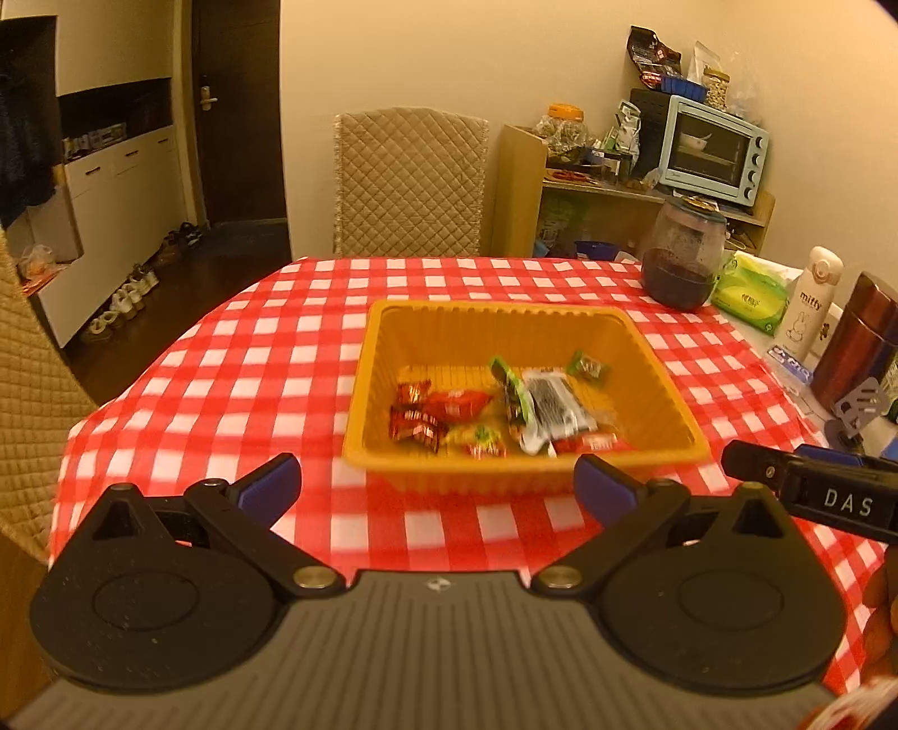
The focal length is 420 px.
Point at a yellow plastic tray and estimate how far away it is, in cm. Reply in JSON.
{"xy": [447, 343], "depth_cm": 43.3}
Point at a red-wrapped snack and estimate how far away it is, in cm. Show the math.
Pixel: (450, 406)
Opposite edges: (421, 406), (485, 406)
Size in the image = 485 - 421 = 64 px
Actual size ≈ 5.6 cm
Distance = focal length · actual size / size in the image = 420 · 5.6 / 64 = 36.8 cm
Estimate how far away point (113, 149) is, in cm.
159.7
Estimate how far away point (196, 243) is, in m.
2.592
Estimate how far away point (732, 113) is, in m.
0.964
